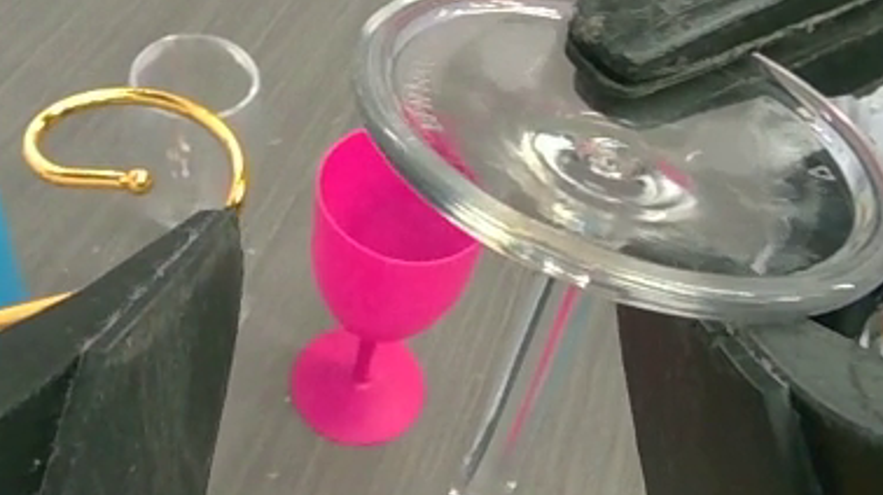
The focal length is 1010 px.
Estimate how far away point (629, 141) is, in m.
0.133
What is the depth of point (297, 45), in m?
0.770
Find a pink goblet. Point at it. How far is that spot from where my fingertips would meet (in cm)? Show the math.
Where the fingertips would meet: pixel (419, 233), depth ≈ 14.9 cm
Pink goblet: pixel (349, 398), depth ≈ 55.6 cm
Ahead = object depth - fingertip depth = 55.6 - 14.9 = 40.7 cm
Right of the fingertips ≈ -4.7 cm
Down from the fingertips ≈ 14.1 cm
Straight-line distance = sqrt(ahead^2 + right^2 + down^2) = sqrt(40.7^2 + (-4.7)^2 + 14.1^2) = 43.3 cm
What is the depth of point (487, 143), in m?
0.121
